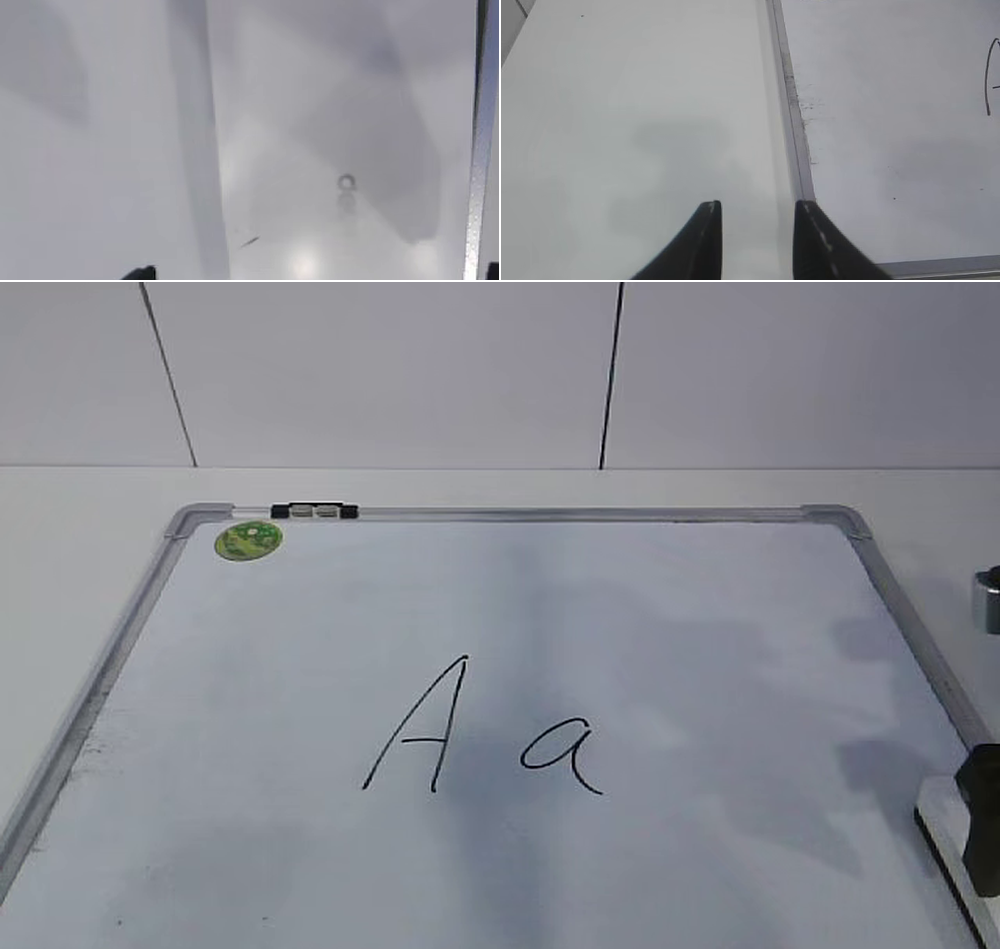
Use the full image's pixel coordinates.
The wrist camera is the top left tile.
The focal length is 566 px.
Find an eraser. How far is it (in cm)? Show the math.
Pixel: (343, 163)
Endpoints: (220, 168), (468, 168)
Size in pixels = 468 − 220 = 248 px
True size ≈ 6.0 cm
Distance = focal length × true size ÷ size in pixels = 566 × 6.0 ÷ 248 = 13.7 cm
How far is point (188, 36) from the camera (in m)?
0.16
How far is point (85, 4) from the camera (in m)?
0.15
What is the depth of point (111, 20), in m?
0.16
